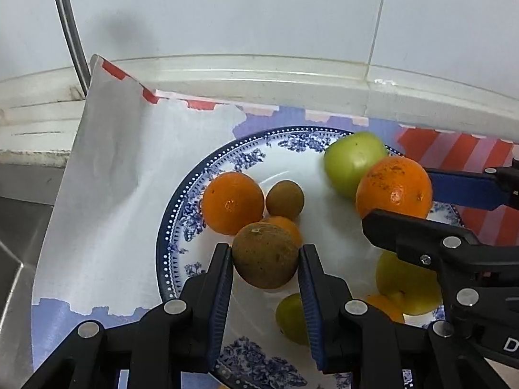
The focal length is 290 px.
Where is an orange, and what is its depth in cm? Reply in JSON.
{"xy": [232, 202], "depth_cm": 17.3}
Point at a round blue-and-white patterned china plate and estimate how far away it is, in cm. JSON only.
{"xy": [274, 372], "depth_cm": 12.7}
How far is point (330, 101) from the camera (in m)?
0.27
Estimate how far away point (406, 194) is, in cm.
12.5
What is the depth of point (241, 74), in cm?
25.7
